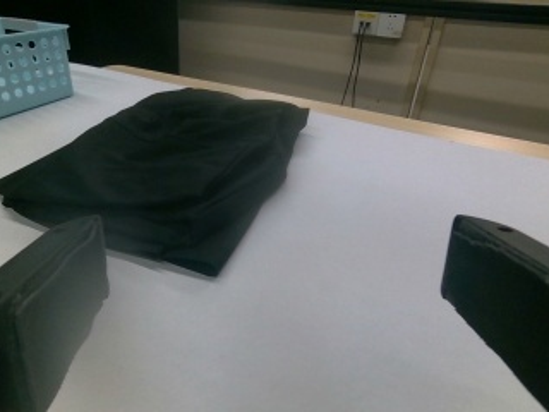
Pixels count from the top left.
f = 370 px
[request] I need to know which is nearer the camera, the black cloth seen at (165, 172) or the spot at pixel (364, 351).
[reply] spot at pixel (364, 351)
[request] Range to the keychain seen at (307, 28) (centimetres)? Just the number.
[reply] Not in frame.
